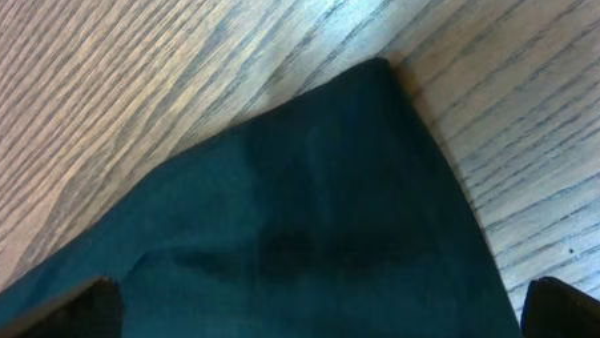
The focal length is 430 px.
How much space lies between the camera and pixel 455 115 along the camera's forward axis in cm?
15.0

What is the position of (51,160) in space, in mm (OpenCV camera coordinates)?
(-116, -4, 207)

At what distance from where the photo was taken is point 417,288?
176 millimetres

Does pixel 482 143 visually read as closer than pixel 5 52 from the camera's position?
Yes

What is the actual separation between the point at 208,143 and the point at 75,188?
7.7 cm

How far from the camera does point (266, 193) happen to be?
0.179m

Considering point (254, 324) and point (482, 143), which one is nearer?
point (482, 143)

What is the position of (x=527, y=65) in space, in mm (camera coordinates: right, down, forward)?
(76, -34, 138)

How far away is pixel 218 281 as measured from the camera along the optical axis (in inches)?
7.95

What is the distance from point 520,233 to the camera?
0.523 ft

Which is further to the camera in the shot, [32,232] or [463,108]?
[32,232]

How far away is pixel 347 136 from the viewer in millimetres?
161

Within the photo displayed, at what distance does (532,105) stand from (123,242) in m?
0.184

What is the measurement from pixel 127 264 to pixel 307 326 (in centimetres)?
9.1

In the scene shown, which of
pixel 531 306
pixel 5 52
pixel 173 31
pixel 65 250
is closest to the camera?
pixel 531 306

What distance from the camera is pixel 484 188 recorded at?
15.7 centimetres

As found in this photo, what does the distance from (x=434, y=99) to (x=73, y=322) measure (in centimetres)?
12.4

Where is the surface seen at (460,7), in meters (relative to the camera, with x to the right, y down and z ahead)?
(0.054, -0.054, 0.137)

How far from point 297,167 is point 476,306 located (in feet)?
0.298

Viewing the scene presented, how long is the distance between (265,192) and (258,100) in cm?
3.8

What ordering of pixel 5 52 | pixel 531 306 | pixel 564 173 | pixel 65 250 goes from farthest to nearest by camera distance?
pixel 65 250 > pixel 5 52 > pixel 564 173 > pixel 531 306

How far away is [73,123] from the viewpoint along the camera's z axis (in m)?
0.196

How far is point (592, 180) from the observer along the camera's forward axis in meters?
0.146
